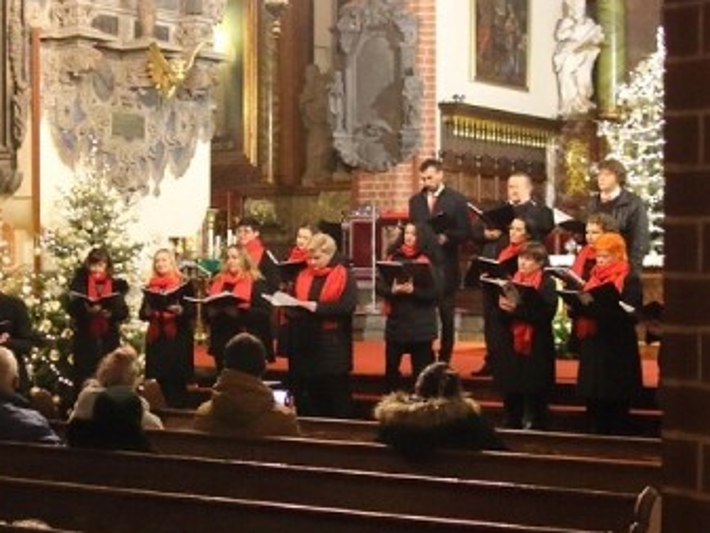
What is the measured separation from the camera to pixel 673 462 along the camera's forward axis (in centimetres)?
398

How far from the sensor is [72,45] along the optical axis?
14.9 meters

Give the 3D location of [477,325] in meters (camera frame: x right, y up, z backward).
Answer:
(1.32, -0.64, -19.95)

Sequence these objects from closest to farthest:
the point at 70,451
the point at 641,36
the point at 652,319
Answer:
the point at 70,451 < the point at 652,319 < the point at 641,36

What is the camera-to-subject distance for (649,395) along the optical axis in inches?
462

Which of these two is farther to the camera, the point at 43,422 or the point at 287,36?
the point at 287,36

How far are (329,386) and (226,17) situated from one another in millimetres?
10076

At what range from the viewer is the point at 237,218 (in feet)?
67.1

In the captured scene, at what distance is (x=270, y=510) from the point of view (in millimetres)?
5939

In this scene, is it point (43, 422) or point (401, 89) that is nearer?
point (43, 422)

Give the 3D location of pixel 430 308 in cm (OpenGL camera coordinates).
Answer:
(51, -28, -1231)

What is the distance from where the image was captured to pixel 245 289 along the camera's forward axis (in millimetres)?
12854

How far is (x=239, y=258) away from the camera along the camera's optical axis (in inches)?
516

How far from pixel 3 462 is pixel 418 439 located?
1734 mm

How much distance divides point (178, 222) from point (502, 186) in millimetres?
6348

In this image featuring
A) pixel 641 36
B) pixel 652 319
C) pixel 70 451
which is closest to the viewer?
pixel 70 451

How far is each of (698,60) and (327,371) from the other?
7952 mm

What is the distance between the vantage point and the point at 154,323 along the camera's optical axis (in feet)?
40.4

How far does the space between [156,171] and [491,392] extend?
14.4ft

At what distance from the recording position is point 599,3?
22353 millimetres

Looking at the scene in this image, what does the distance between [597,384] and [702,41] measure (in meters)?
6.28

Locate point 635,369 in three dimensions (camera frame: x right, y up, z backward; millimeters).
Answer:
(1511, -560, -9988)
